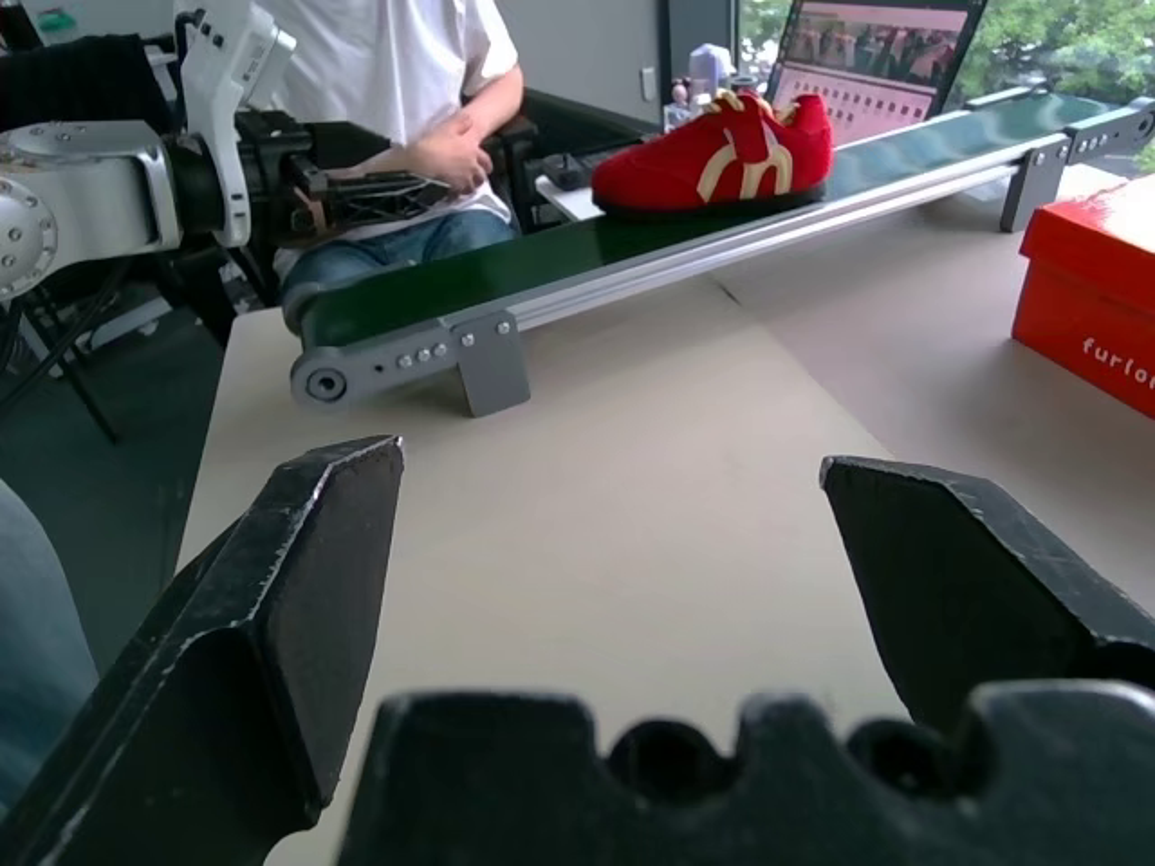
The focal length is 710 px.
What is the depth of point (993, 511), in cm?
7.1
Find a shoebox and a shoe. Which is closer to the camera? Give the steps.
Shoebox: pixel (1085, 316), depth ≈ 32.2 cm
Shoe: pixel (748, 157), depth ≈ 36.5 cm
Comparison: 32.2 < 36.5
Closer: shoebox
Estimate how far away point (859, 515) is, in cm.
9.4
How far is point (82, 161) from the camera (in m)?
0.31
